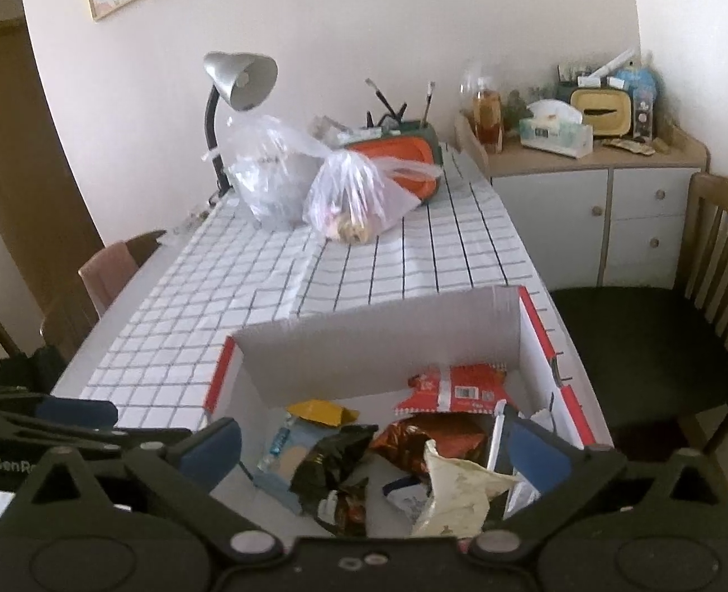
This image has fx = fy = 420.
Q: pixel (331, 176) vs pixel (492, 368), which is further away
A: Pixel (331, 176)
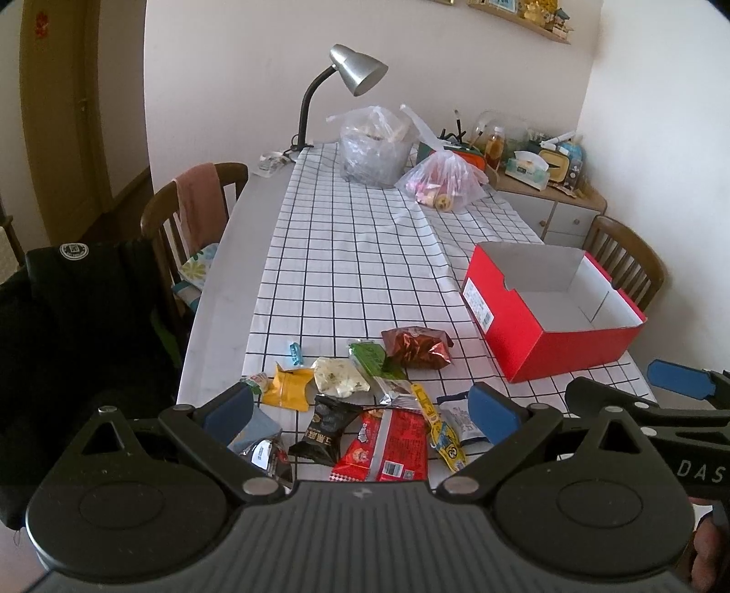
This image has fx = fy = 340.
Q: the red packet at (388, 445) vs pixel (226, 360), which is further away
A: Pixel (226, 360)
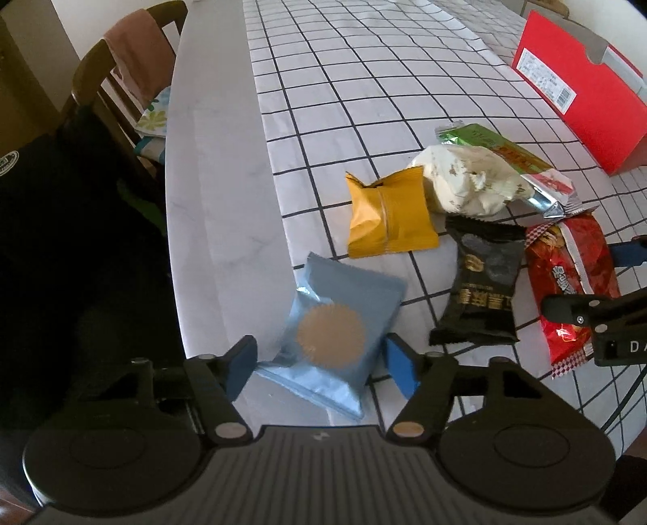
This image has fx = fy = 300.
Q: the yellow packet at (387, 213) vs the tan seal at (335, 330), which is further away
A: The yellow packet
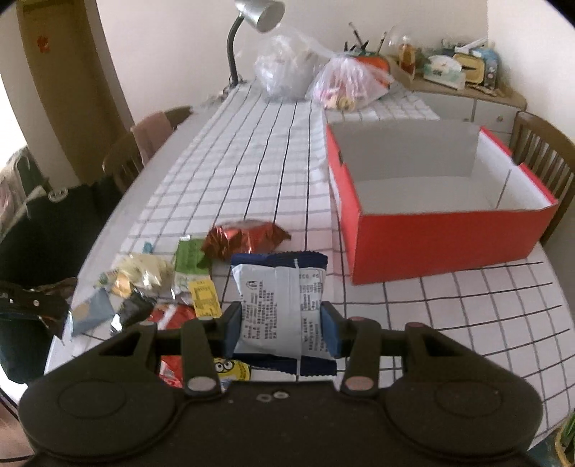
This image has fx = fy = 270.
Q: the copper foil bag at (246, 236) vs the open red cardboard box at (442, 219), which is further away
A: The copper foil bag
